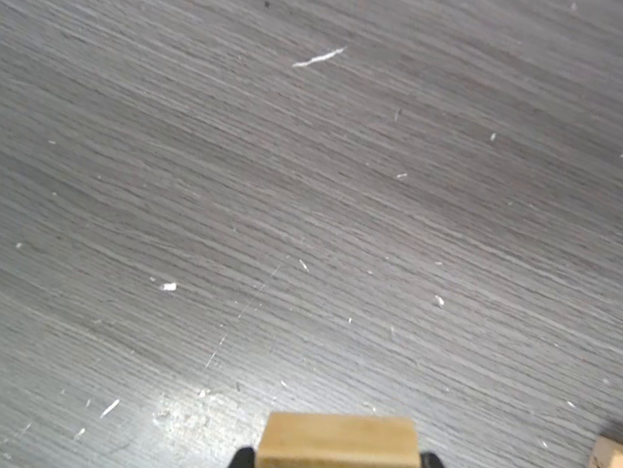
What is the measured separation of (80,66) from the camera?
0.22m

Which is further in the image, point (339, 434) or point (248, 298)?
point (248, 298)

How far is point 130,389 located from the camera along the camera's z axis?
220mm

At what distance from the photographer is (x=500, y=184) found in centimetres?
19.4

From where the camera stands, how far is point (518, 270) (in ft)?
0.64

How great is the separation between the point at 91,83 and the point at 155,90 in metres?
0.03

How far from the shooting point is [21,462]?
9.03 inches

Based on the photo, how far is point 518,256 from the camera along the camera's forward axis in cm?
19.4

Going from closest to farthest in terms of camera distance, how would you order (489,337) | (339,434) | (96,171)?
(339,434) → (489,337) → (96,171)

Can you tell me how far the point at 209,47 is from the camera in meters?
0.21

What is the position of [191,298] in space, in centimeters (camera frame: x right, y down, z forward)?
(-5.2, 2.6, 21.5)

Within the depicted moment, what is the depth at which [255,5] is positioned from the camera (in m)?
0.21

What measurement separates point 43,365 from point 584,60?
0.896 ft

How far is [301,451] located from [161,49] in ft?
0.60

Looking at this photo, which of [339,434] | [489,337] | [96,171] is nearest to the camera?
[339,434]

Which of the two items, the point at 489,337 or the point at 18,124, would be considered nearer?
the point at 489,337

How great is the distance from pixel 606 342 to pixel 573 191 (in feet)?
0.20

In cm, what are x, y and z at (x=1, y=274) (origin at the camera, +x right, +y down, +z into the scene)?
(-14.1, 1.7, 22.8)

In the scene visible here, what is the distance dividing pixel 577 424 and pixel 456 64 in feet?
0.51

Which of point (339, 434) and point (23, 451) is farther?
point (23, 451)

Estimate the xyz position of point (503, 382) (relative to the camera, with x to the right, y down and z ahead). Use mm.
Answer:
(84, 60, 196)

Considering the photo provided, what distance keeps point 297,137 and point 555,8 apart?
0.12 m

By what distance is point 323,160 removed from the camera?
20.5cm
